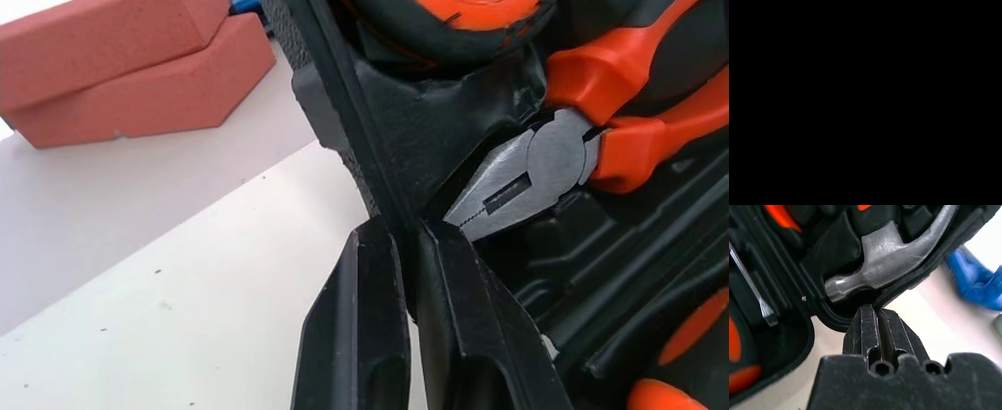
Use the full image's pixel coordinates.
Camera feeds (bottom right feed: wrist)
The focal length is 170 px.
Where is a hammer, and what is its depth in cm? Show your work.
Location: (899, 256)
Edge pixels: (825, 289), (952, 216)
Apparent size = sqrt((952 - 825)**2 + (289 - 216)**2) = 146 px
True size ~ 9.1 cm
Depth = focal length * true size / apparent size = 170 * 9.1 / 146 = 10.6 cm
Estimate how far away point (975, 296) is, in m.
0.33
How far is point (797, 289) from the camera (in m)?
0.12
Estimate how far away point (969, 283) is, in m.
0.34
